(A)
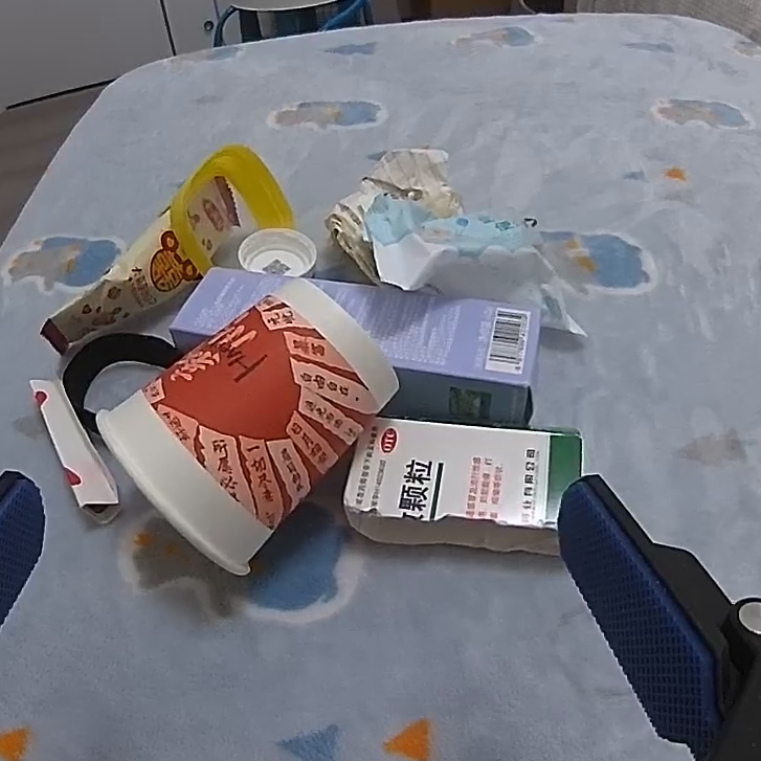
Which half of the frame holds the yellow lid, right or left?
left
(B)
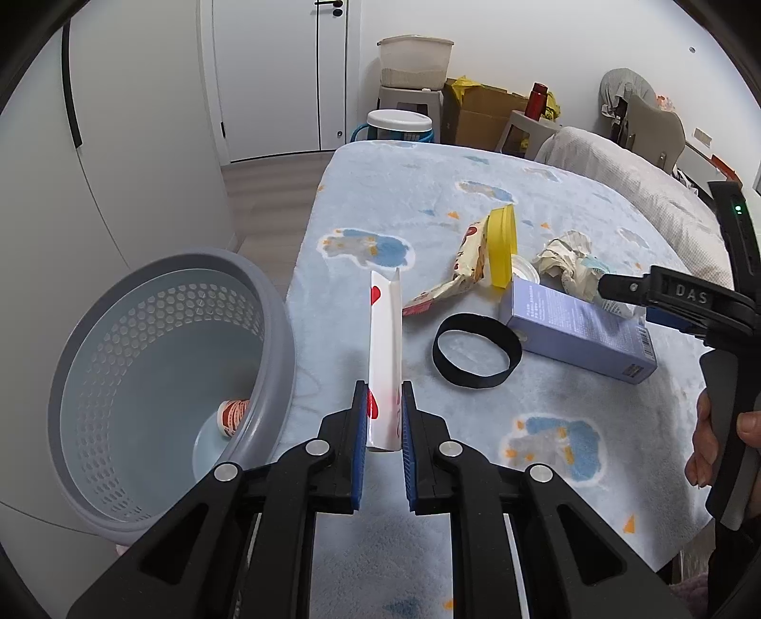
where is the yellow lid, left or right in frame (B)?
right
